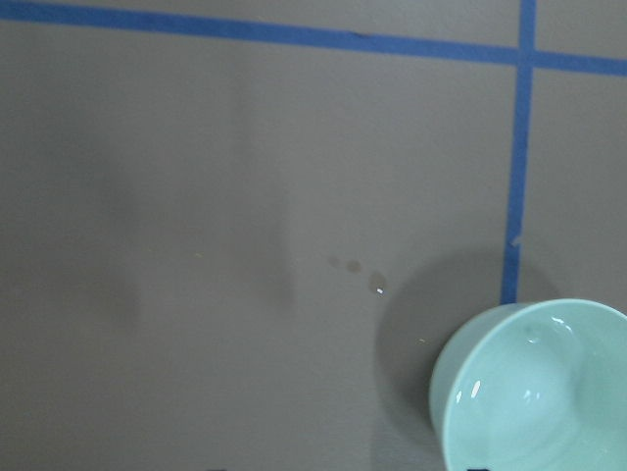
**How far does the spot at (583, 129) lie from the point of view of this shot? Answer in a sentence.**
The depth of the spot at (583, 129) is 10 in.

**What's the z-distance of the spot at (276, 141) from the camera? Answer in a sentence.**
The distance between the camera and the spot at (276, 141) comes out to 9 in.

**How far apart, point to point, are the spot at (276, 141) and the spot at (315, 111)? Answer in a sentence.**
The distance separating the spot at (276, 141) and the spot at (315, 111) is roughly 1 in.

**Guess how far the spot at (379, 250) is from the lens. Answer in a sentence.**
The range from the camera to the spot at (379, 250) is 10 in.

**How far are the spot at (379, 250) and the spot at (503, 79) from each other? Answer in a sentence.**
A string stretched from the spot at (379, 250) to the spot at (503, 79) would measure 5 in.

**Find the distance between the spot at (405, 340) and the spot at (593, 287). Answer in a sentence.**
The distance from the spot at (405, 340) to the spot at (593, 287) is 5 in.

